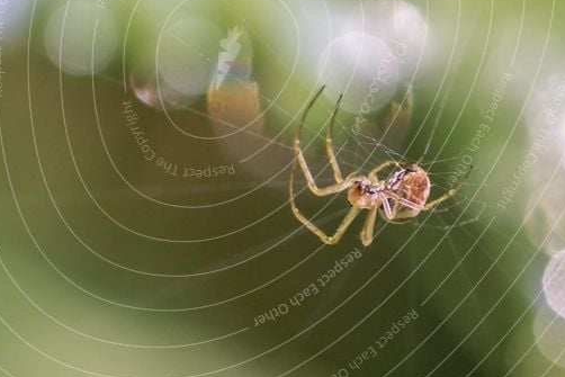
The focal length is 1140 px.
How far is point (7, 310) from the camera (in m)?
0.085
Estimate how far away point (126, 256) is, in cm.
8.6
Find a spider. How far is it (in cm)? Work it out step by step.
Location: (366, 189)
Edge pixels: (294, 164), (433, 207)
Size in pixels = √((433 − 294)² + (207 − 164)²) = 145 px
Actual size ≈ 1.1 cm
Distance = focal length × actual size / size in pixels = 1140 × 1.1 / 145 = 8.6 cm
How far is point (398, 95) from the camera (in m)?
0.087
